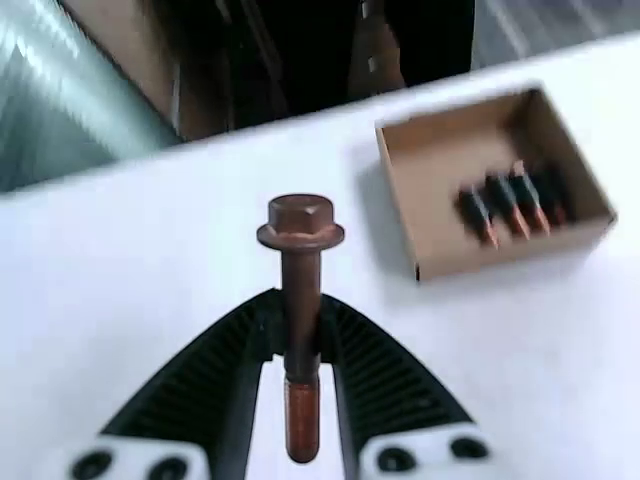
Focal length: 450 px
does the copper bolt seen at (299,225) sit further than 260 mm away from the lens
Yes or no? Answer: no
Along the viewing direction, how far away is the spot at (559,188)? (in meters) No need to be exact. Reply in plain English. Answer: In this image, the depth of the spot at (559,188) is roughly 0.39 m.
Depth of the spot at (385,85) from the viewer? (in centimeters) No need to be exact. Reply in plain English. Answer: The spot at (385,85) has a depth from the camera of 141 cm.
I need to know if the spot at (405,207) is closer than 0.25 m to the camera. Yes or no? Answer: no
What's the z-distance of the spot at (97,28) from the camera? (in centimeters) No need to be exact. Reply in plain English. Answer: Relative to the camera, the spot at (97,28) sits at a depth of 98 cm.
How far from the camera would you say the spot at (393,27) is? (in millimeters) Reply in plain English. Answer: The spot at (393,27) lies at roughly 907 mm from the camera.
